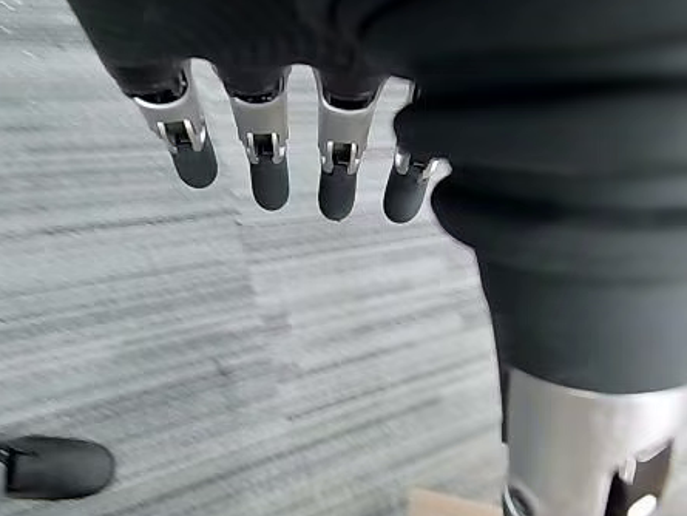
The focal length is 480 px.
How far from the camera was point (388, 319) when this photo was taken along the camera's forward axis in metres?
0.733

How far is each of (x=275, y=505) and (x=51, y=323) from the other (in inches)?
13.64

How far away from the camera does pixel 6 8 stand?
57.5cm

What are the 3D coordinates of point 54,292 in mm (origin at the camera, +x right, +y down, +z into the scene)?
(-325, 38, 520)

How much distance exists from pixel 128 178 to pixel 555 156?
0.616m

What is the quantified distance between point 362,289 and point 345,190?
546 mm

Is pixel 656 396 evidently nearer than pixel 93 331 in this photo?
Yes

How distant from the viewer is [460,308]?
0.805 m

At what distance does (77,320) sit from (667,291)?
583 millimetres

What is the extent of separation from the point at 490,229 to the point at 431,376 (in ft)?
2.335

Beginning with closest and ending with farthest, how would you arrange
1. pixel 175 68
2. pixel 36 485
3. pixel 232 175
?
pixel 175 68
pixel 36 485
pixel 232 175

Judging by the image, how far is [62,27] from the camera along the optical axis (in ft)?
1.975

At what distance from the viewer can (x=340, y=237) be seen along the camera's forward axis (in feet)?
2.405

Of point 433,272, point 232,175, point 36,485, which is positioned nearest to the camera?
point 36,485

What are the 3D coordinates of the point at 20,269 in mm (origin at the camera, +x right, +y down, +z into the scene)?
(-355, 12, 509)

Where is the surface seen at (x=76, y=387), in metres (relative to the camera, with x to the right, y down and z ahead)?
(-0.299, 0.143, 0.505)

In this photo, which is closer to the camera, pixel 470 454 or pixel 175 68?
pixel 175 68

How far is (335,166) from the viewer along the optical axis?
0.174 metres

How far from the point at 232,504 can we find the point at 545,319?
0.588m

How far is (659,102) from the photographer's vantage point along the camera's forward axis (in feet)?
0.160

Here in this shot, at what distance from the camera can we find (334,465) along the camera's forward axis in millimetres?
624

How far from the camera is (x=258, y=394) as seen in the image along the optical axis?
0.603 meters

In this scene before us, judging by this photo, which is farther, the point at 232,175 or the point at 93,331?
the point at 232,175
